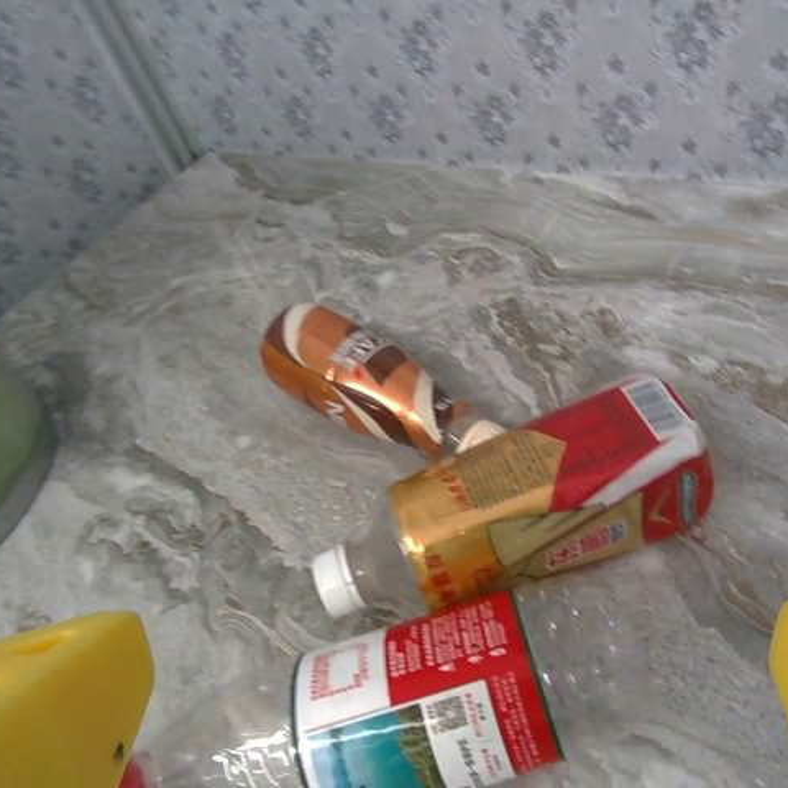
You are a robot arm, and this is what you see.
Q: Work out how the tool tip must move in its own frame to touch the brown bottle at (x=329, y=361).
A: Left 7.1 cm, down 6.8 cm, forward 27.1 cm.
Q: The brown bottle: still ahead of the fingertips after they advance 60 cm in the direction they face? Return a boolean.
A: False
